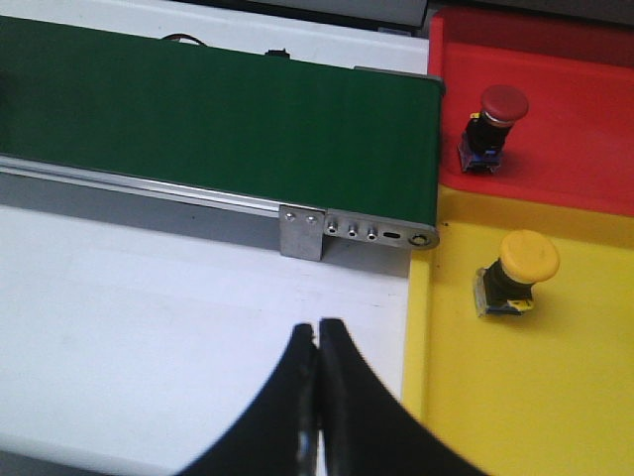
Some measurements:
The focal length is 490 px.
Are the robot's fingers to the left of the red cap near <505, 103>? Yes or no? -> Yes.
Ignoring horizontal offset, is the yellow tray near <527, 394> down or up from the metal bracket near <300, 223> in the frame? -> down
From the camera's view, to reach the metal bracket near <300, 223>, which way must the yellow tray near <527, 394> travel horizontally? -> left
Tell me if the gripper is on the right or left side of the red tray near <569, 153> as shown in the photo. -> left
